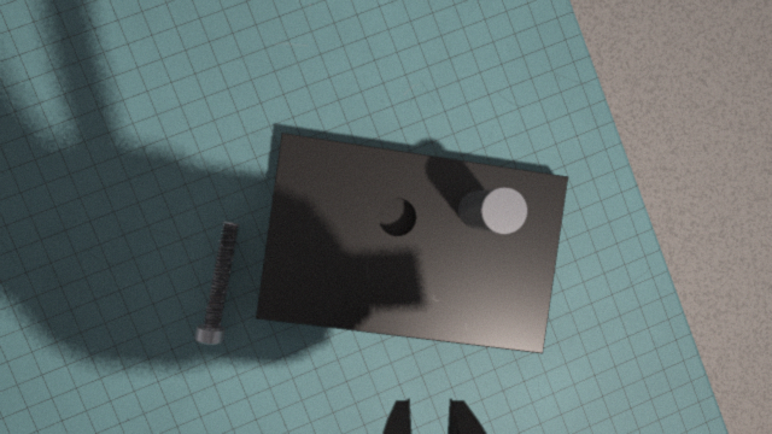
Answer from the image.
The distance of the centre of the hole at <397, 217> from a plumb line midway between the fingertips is 0.05 meters.
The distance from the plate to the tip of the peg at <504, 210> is 0.03 meters.
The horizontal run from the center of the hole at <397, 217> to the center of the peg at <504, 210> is 0.03 meters.
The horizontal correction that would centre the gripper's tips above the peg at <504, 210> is 0.06 meters.
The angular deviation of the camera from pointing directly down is 5°.
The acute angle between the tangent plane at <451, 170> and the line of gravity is 90°.
